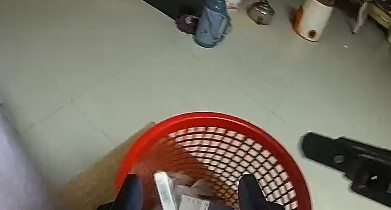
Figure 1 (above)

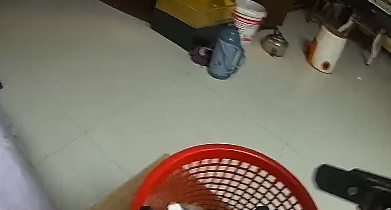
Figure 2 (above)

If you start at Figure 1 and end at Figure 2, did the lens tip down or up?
Up
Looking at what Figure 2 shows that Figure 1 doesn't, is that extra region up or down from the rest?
Up
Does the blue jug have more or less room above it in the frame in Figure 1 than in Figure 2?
Less
